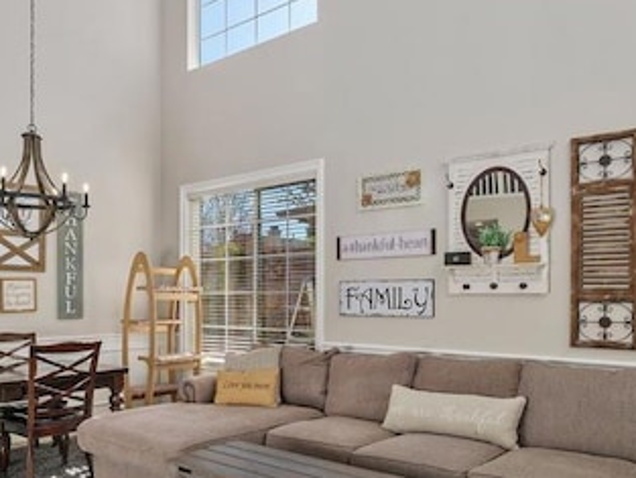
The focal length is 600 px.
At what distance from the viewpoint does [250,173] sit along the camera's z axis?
5.25 meters

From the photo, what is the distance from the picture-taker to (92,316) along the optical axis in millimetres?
5512

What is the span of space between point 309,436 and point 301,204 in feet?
6.92

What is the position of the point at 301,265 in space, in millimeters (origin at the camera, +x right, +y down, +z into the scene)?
(-129, 222, 4895)

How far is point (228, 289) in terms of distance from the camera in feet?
18.2

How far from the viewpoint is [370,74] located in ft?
14.7

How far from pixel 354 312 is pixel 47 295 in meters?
2.70

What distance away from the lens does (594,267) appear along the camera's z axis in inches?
133

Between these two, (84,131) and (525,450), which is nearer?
(525,450)

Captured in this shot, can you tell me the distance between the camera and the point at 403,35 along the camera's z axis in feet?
14.1

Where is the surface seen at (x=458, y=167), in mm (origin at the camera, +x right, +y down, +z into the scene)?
(917, -457, 3958)

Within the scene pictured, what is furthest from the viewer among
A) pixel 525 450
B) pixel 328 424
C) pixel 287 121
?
pixel 287 121

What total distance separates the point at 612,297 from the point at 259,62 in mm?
3430

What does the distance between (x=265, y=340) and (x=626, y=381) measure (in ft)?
9.73

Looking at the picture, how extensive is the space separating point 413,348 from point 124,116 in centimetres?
363

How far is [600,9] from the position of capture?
3.48 metres

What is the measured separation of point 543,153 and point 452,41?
3.36 ft

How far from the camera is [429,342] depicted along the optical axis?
404 centimetres

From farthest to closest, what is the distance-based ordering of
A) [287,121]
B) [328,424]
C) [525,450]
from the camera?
[287,121]
[328,424]
[525,450]

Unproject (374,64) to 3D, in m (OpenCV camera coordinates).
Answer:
(0.42, -1.26, 4.45)

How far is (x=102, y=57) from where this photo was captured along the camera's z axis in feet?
18.9

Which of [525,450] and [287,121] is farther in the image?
[287,121]

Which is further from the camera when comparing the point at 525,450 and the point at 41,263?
the point at 41,263
